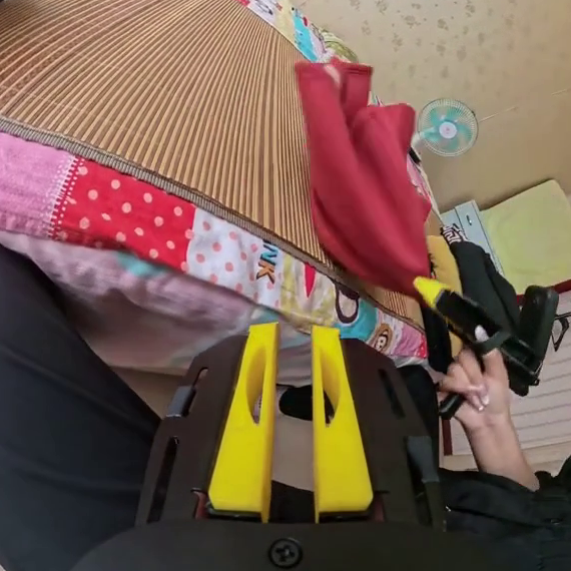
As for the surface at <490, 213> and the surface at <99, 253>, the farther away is the surface at <490, 213>.
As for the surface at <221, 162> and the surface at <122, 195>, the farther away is the surface at <221, 162>.
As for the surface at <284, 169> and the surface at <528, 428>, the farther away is the surface at <528, 428>.
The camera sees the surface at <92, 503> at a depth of one hundred four millimetres.
